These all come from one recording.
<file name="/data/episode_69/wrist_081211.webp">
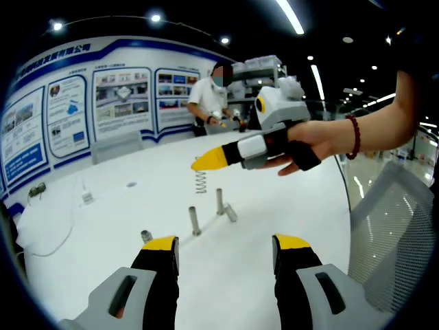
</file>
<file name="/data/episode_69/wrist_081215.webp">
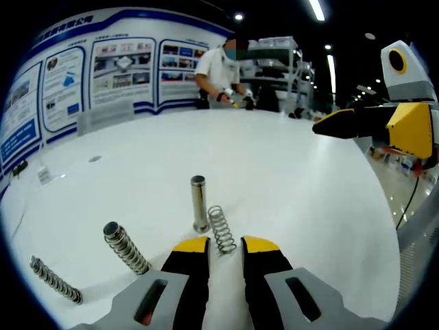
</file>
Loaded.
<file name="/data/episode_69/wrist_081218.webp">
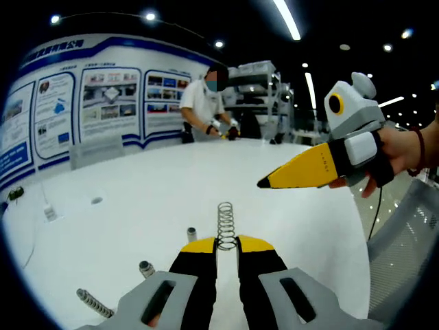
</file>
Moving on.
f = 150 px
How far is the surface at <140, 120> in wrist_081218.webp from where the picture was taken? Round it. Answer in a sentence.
The depth is 185 centimeters.
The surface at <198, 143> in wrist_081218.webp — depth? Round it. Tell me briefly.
Approximately 130 centimeters.
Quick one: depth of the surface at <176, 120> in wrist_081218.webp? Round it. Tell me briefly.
Estimated at 239 centimeters.
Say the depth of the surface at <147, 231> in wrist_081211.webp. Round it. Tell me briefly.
About 17 centimeters from the camera.
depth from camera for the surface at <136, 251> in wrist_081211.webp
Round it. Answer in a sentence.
The camera is 19 centimeters from the surface at <136, 251> in wrist_081211.webp.
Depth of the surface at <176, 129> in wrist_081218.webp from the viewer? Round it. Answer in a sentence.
Its depth is about 244 centimeters.
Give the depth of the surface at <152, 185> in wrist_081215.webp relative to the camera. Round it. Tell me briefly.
Estimated at 20 centimeters.
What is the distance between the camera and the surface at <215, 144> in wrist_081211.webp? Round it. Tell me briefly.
Looks like 97 centimeters.
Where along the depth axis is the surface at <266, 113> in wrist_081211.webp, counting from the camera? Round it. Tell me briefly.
Approximately 20 centimeters.
